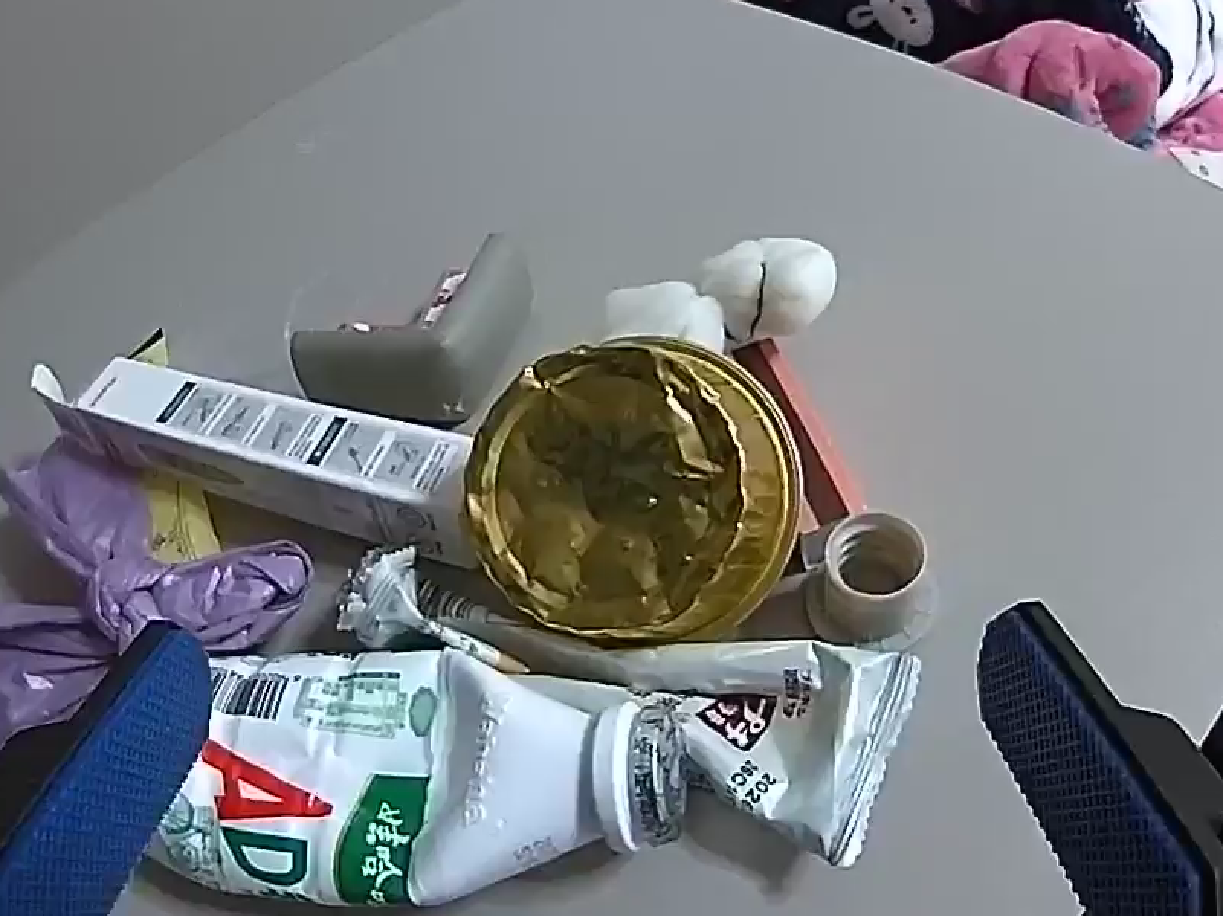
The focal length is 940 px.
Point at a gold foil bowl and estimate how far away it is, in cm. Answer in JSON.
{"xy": [631, 480], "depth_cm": 20.9}
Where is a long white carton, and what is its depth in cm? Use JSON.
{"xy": [384, 480], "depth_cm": 24.6}
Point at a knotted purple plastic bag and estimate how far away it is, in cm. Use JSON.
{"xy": [2, 666], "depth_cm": 22.8}
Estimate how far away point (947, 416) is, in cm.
25.9
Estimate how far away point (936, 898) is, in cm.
17.2
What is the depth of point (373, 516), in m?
0.252
